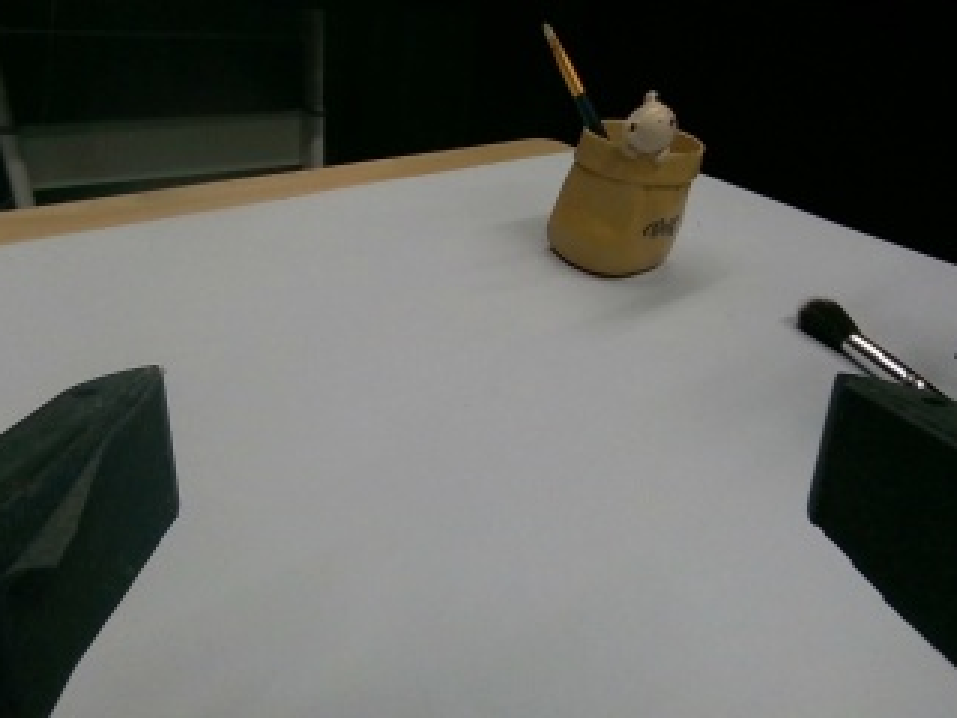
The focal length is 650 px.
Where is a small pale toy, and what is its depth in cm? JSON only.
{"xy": [650, 124], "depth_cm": 34.4}
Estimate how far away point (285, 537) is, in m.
0.214
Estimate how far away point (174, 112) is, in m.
1.605
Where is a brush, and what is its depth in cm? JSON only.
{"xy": [826, 321], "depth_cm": 35.9}
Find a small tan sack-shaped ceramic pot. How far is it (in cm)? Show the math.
Position in the image: (614, 222)
Endpoints: (567, 178), (680, 217)
Apparent size = sqrt((680 - 567)**2 + (217 - 178)**2) = 120 px
Physical size ~ 7.3 cm
Depth = focal length * physical size / apparent size = 650 * 7.3 / 120 = 39.5 cm
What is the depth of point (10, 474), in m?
0.060
